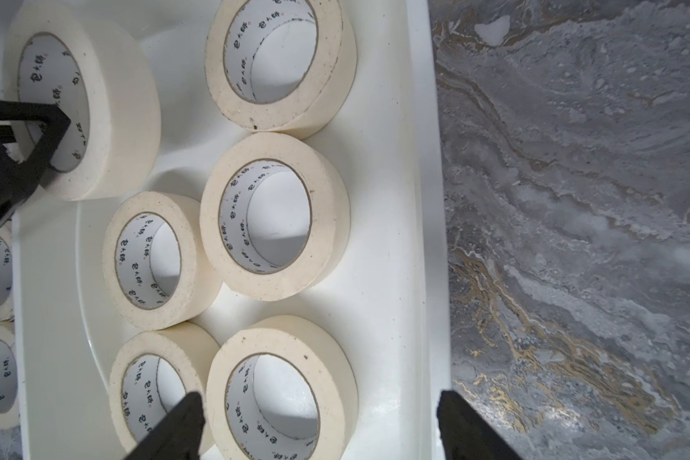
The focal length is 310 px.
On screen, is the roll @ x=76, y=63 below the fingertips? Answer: no
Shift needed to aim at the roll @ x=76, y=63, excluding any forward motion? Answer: left by 17.0 centimeters, then up by 8.9 centimeters
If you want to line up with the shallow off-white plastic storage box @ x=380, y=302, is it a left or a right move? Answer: right
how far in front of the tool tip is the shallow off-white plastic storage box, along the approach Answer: roughly 12.8 centimeters
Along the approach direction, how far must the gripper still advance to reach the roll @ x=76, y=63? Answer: roughly 17.3 centimeters
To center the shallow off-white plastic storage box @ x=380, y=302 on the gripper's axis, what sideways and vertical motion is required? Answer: right by 4.1 centimeters, then down by 6.1 centimeters
